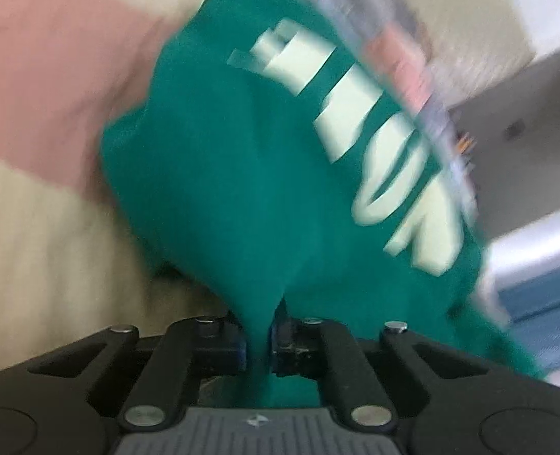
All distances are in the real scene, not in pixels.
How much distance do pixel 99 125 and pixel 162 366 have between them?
16.9cm

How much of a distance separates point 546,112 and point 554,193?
1.310 ft

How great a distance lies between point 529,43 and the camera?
3.803ft

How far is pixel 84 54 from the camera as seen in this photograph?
207 mm

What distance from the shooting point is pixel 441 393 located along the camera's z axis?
68mm

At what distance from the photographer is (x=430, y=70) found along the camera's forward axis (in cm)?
128.9

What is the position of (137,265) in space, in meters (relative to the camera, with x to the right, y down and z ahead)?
(-0.073, 0.020, 0.189)

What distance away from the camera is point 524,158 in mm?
1560

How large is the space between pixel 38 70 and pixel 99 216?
0.10m

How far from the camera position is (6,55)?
161mm

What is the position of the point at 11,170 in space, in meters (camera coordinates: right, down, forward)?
(-0.127, -0.026, 0.150)

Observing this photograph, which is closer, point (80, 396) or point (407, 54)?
point (80, 396)

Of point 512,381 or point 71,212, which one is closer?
point 512,381

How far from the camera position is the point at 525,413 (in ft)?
0.19

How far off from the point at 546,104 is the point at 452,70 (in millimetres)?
605

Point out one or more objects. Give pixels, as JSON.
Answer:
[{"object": "deep green sweatshirt", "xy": [239, 177]}]

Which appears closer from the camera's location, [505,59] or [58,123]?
[58,123]

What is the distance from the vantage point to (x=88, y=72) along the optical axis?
0.20 metres
